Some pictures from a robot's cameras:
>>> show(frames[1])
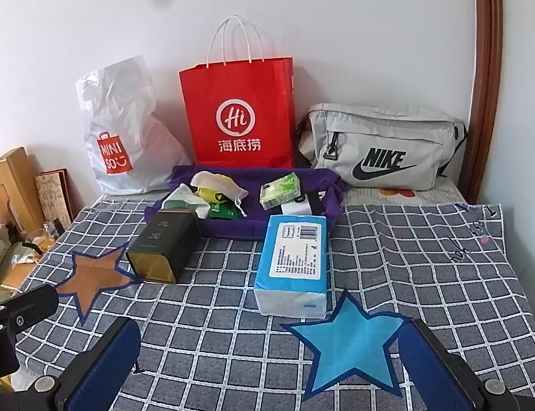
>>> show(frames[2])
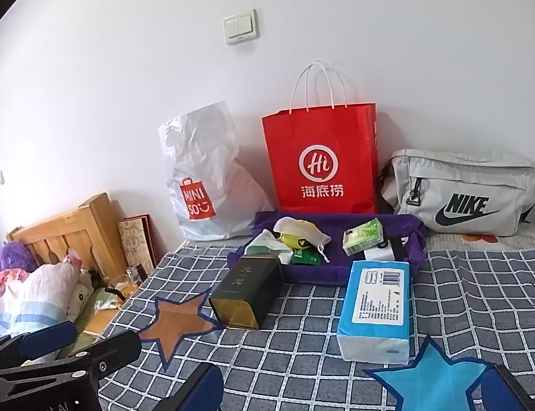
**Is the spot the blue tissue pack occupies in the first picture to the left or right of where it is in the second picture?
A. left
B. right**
A

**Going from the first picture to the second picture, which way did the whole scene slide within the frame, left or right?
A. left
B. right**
B

